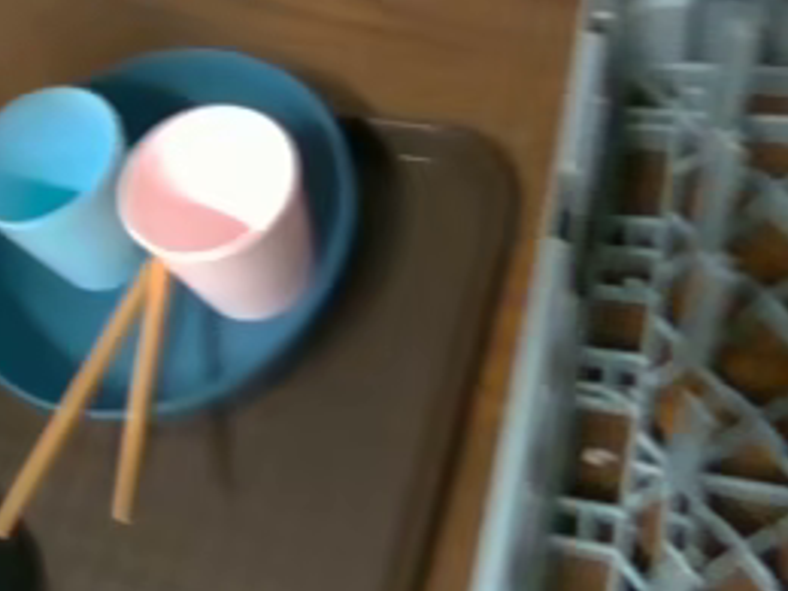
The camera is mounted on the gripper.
If the photo were rotated 360 degrees, which side would the pale pink cup end up on, right or left?
Left.
If this photo were rotated 180 degrees, would the pale pink cup end up left of centre?
No.
